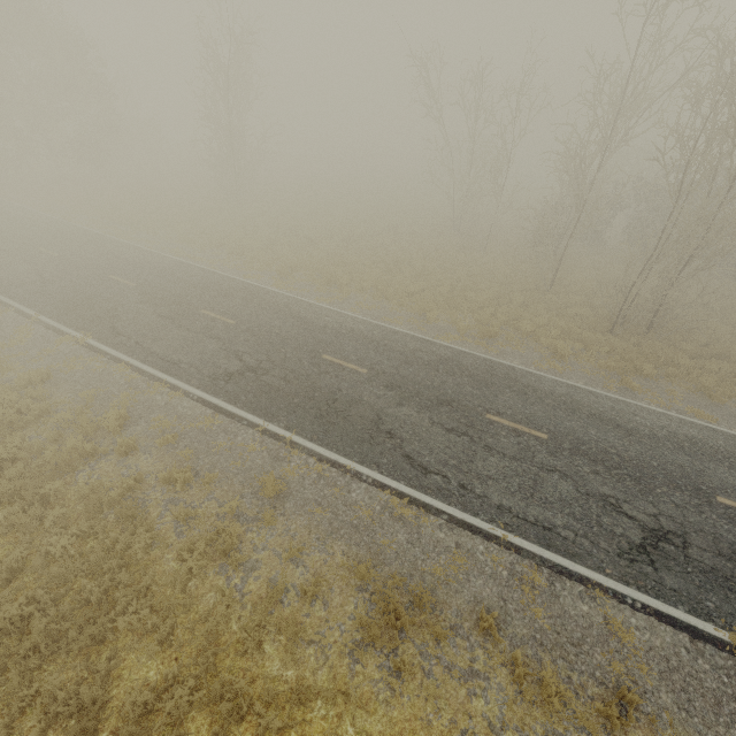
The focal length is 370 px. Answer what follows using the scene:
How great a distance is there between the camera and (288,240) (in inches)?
942

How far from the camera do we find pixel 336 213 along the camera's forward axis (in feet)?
100

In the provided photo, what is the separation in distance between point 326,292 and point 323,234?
9.81m

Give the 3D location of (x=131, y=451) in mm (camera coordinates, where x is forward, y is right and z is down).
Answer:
(9359, -6010, 2120)

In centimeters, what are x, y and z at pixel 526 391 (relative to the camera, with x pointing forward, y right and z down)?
(1241, 533, 80)

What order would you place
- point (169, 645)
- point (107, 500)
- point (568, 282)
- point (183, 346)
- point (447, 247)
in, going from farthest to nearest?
point (447, 247), point (568, 282), point (183, 346), point (107, 500), point (169, 645)

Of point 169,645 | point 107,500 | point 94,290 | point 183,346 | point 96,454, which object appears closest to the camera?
point 169,645

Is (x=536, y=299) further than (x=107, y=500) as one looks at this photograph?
Yes

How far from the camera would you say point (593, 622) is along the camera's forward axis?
22.9 ft

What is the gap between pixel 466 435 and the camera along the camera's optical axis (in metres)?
10.4

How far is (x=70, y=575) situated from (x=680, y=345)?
22266mm

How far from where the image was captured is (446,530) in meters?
8.26

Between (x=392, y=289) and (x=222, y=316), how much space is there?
869 cm

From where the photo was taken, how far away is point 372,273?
2002 cm

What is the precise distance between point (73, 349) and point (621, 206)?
33.8 meters

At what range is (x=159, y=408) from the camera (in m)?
10.7

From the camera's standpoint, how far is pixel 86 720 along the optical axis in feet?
17.7

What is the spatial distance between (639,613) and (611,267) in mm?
23205

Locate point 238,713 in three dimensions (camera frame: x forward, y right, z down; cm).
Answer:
(566, -199, 531)

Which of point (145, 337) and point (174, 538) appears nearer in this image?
point (174, 538)

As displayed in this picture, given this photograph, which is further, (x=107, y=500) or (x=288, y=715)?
(x=107, y=500)

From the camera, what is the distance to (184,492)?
336 inches

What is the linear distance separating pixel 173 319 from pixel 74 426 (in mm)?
5979
